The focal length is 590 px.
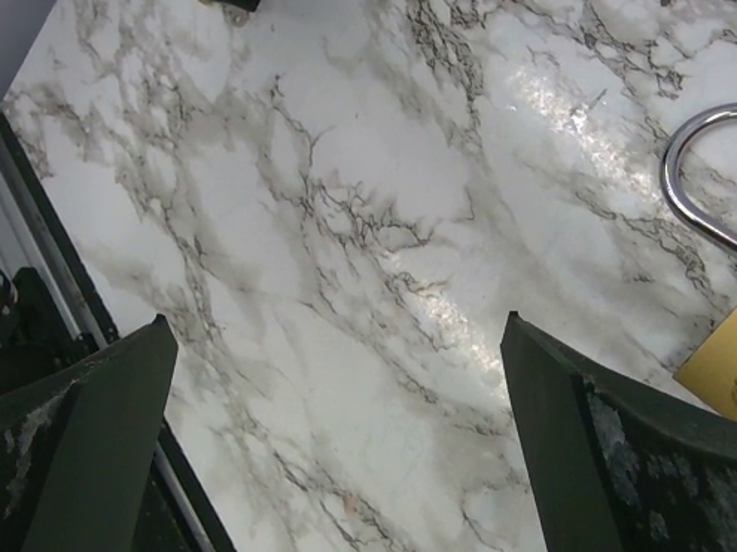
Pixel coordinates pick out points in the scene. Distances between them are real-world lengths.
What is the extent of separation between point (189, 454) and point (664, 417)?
0.360 m

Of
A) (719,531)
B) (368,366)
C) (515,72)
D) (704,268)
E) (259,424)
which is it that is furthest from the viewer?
(259,424)

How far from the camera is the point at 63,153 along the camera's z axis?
0.474 meters

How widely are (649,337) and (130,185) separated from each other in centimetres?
35.9

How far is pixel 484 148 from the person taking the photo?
0.292 meters

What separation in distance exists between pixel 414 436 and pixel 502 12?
0.725 feet

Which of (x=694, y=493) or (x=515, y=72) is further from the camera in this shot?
(x=515, y=72)

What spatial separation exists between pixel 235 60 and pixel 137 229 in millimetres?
143

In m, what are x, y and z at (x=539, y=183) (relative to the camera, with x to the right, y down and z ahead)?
(0.081, -0.044, 0.278)

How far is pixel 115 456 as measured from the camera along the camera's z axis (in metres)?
0.114

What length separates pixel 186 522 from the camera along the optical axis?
39.6 centimetres

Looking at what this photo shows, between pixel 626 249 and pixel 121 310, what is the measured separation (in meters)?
0.345

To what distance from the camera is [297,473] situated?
34.6cm

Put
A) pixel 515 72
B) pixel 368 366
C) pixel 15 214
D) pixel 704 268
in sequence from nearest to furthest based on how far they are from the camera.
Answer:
pixel 704 268 → pixel 515 72 → pixel 368 366 → pixel 15 214

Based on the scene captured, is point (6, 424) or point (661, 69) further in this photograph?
point (661, 69)

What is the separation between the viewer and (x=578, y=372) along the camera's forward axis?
0.105m

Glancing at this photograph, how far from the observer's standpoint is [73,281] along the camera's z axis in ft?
1.533

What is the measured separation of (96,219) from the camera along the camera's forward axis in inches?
17.65

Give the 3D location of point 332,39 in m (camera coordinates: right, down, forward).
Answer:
(-0.021, -0.140, 0.340)

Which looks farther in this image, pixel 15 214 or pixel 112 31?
pixel 15 214

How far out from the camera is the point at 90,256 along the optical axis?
0.452m

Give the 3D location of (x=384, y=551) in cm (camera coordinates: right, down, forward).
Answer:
(0.9, 14.7, 31.6)

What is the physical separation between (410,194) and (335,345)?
0.095 metres
